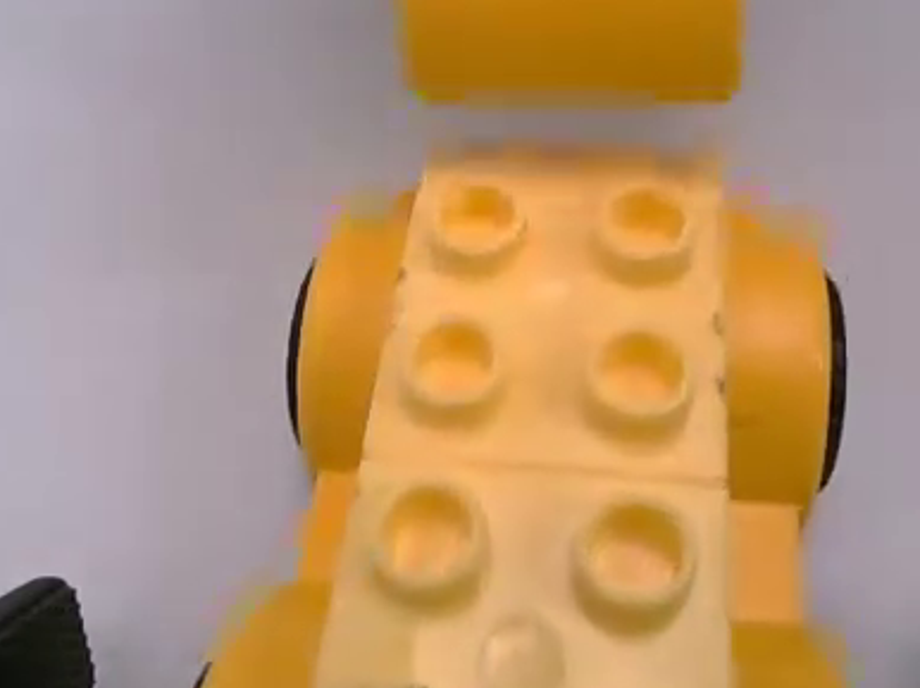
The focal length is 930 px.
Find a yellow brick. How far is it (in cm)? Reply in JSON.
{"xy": [520, 615], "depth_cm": 7.4}
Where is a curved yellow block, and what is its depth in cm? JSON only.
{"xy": [775, 279], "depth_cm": 9.8}
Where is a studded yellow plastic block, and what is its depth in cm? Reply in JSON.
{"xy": [558, 339], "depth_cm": 8.7}
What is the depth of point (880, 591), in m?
0.112
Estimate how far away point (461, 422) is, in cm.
8.3
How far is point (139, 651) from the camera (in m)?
0.112
